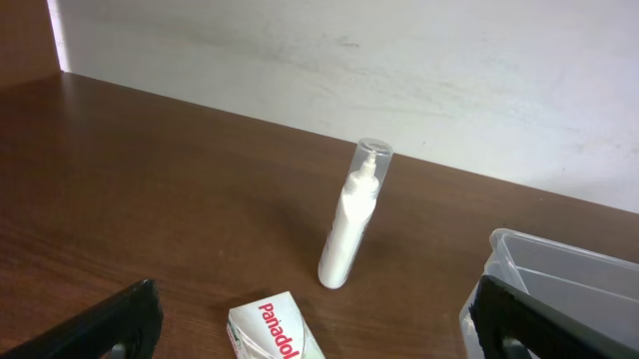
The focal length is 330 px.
| the surface at column 211, row 49 distance from lens | 58.5 centimetres |
| sensor-to-surface at column 516, row 275 distance | 23.9 centimetres |
| the surface at column 516, row 275 ↔ the surface at column 170, row 45 distance | 63.5 centimetres |
| the surface at column 170, row 45 vs the surface at column 373, row 148 depth delta | 33.2 centimetres |
| the surface at column 464, row 148 distance to camera | 61.4 centimetres |
| distant one of the surface at column 352, row 150, the surface at column 135, row 170 | the surface at column 352, row 150 |
